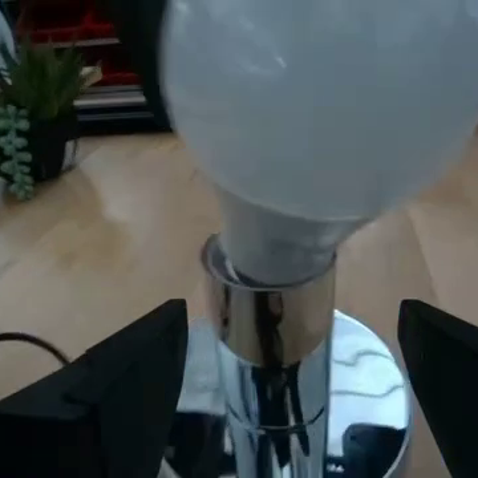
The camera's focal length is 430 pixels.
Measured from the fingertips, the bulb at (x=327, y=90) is 6.3 cm away.
